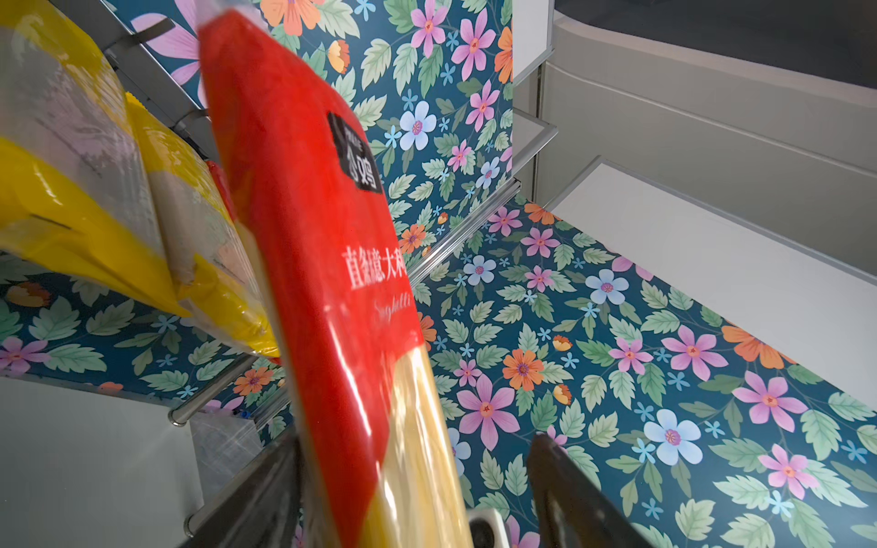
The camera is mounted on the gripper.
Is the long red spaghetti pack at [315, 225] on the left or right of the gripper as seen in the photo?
left
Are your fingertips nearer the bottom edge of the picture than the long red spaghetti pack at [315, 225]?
yes
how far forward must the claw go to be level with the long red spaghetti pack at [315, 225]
12 millimeters
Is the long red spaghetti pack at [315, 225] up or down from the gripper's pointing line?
up
